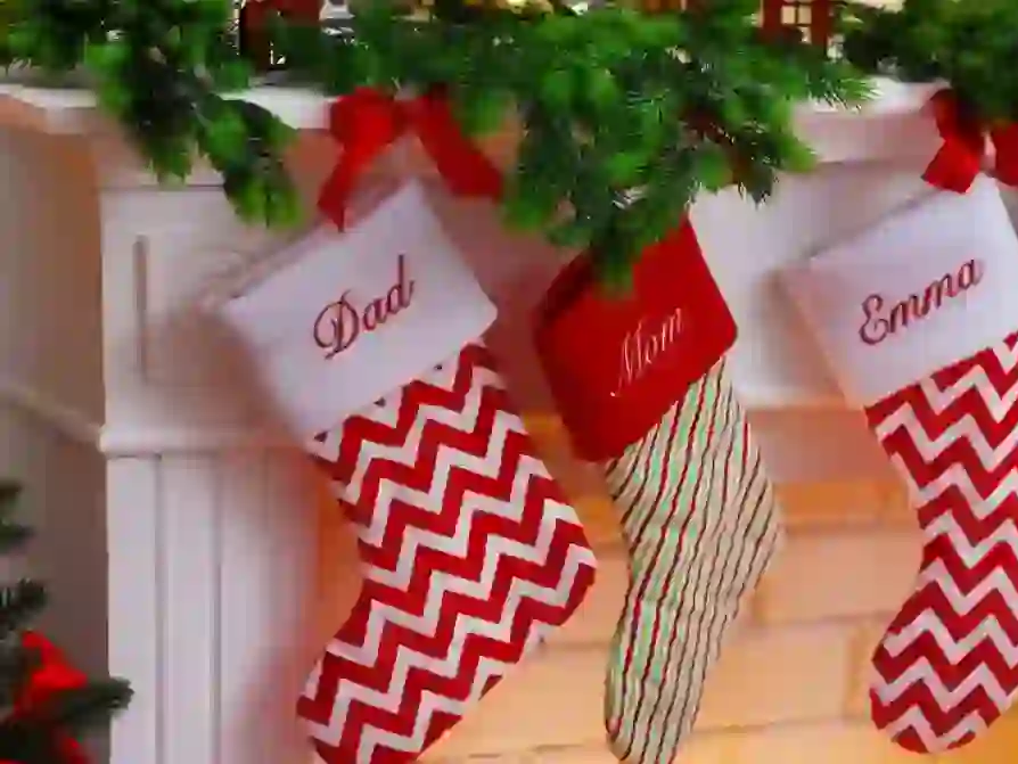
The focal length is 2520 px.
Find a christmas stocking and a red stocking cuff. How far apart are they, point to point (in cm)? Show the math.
Christmas stocking: at (971, 460), depth ≈ 202.8 cm
Red stocking cuff: at (631, 342), depth ≈ 193.1 cm
Difference in the image plane ≈ 28.7 cm
Depth difference = 202.8 - 193.1 = 9.7 cm
Total distance = √(difference in the image plane² + depth difference²) = √(28.7² + 9.7²) = 30.3 cm
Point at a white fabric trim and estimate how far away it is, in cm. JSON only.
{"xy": [359, 311], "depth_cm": 188.7}
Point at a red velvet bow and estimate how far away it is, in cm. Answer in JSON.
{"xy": [383, 130], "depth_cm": 183.0}
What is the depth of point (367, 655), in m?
1.908
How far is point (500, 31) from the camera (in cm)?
187.1
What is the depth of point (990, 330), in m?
2.004
